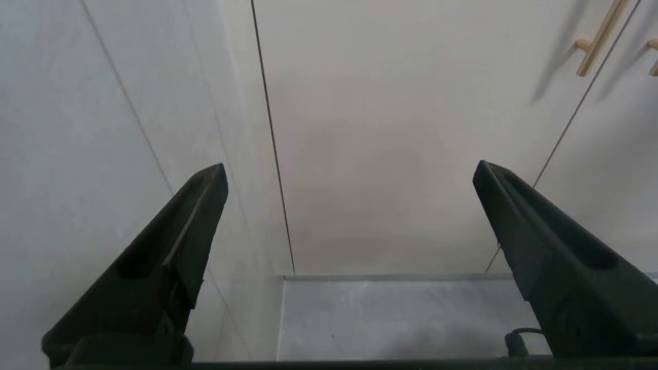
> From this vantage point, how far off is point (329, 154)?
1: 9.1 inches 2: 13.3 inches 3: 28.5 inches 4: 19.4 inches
4
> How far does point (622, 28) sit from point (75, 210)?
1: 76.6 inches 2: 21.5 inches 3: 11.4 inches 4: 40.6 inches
2
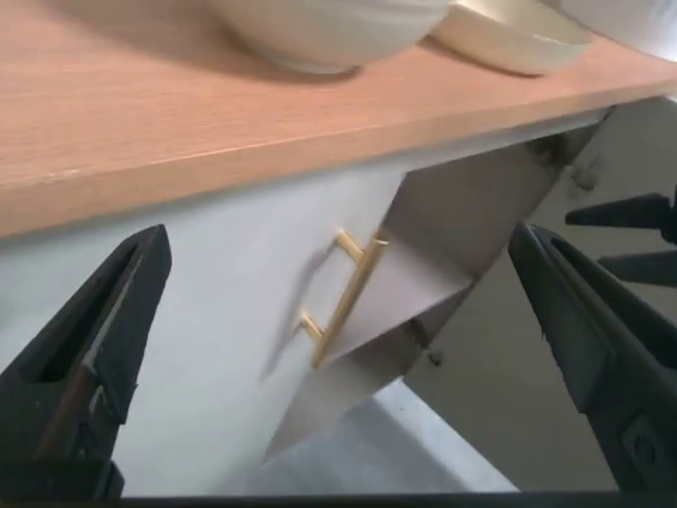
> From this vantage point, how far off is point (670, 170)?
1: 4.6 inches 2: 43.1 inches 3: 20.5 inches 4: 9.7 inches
3
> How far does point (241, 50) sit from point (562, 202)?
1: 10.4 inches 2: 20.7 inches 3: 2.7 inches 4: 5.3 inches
2
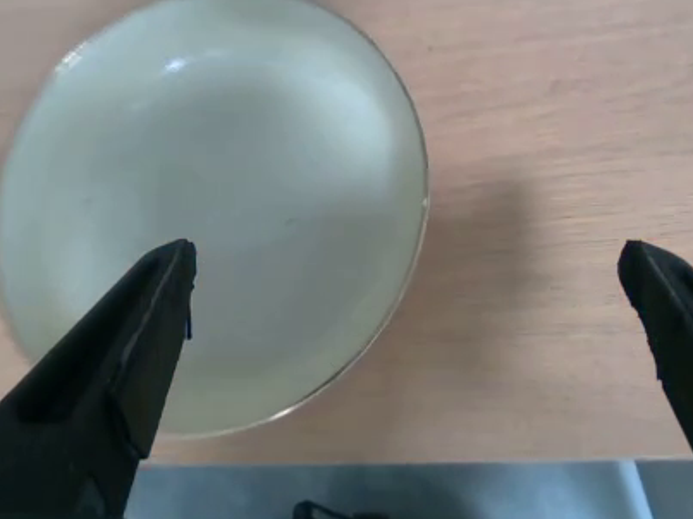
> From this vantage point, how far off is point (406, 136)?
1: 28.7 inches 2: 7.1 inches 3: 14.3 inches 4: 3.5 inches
2
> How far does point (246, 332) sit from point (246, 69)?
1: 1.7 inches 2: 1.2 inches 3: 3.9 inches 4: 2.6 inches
3
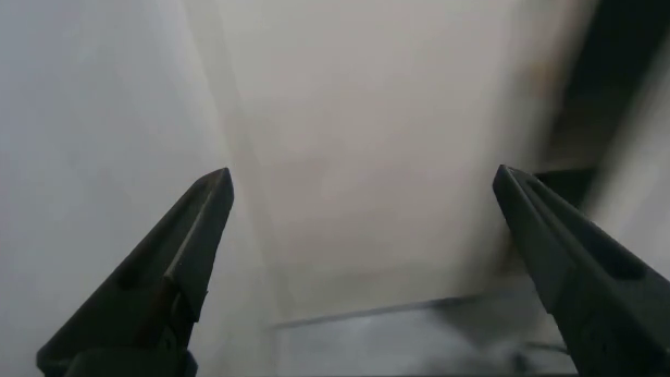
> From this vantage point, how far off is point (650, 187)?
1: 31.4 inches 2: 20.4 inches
2
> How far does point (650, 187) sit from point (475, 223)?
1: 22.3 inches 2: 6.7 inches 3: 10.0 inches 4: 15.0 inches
3
